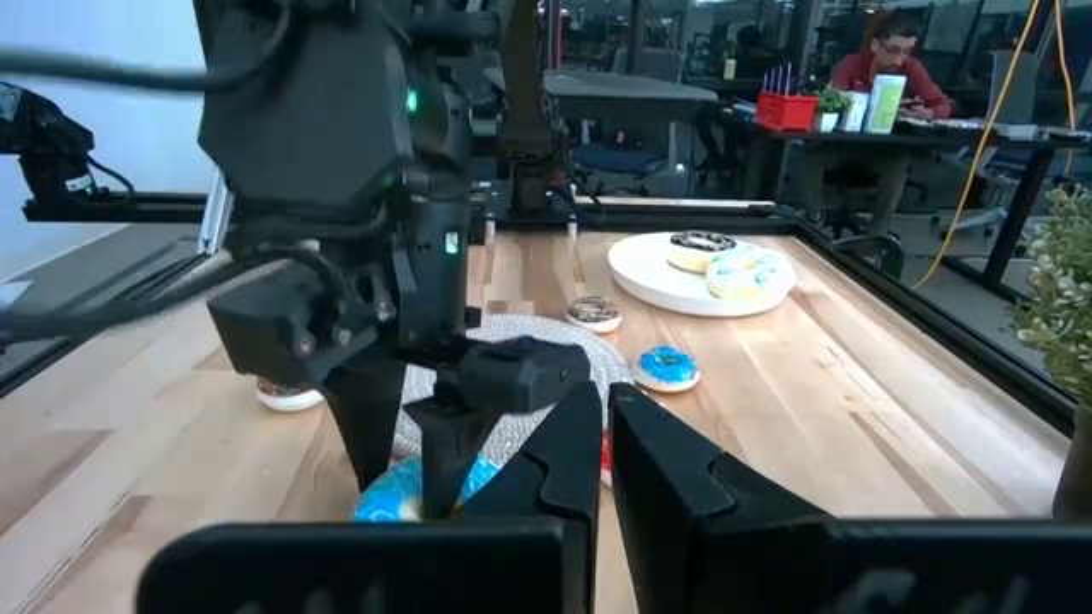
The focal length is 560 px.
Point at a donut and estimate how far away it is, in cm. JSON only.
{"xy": [666, 367], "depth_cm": 41.1}
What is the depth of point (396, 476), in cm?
27.8
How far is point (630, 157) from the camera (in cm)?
300.4
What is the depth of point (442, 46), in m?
0.20
